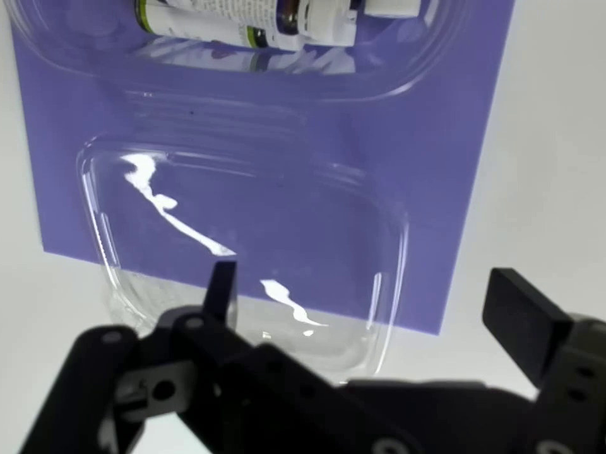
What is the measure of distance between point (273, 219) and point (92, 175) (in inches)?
4.71

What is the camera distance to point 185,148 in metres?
0.256

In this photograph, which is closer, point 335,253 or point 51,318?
point 335,253

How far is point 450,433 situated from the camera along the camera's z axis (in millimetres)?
85

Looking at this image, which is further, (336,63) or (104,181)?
(104,181)

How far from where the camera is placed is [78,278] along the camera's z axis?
315 millimetres

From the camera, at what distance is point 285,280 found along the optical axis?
268 millimetres

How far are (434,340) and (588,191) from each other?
0.104 metres

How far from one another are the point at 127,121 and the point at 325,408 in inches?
8.93

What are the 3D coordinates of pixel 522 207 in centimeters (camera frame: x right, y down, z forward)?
(10.1, -0.9, 22.0)

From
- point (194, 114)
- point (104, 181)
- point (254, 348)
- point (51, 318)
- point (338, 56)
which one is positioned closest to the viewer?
point (254, 348)

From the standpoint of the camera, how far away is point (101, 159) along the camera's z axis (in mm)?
274

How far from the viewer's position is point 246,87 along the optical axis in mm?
234

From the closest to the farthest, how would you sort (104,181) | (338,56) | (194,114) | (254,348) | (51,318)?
(254,348) → (338,56) → (194,114) → (104,181) → (51,318)

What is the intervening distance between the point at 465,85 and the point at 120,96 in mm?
180

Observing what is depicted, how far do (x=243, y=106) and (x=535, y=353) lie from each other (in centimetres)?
17.2

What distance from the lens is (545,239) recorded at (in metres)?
0.222

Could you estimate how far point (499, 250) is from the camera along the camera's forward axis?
0.229m

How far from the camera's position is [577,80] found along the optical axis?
197 millimetres

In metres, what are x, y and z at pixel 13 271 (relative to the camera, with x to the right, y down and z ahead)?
(-0.215, 0.033, 0.332)

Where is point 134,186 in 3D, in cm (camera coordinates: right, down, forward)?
(-10.2, -2.5, 27.5)

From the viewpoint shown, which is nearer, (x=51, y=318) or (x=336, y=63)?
(x=336, y=63)

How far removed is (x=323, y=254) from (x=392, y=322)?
0.054 meters
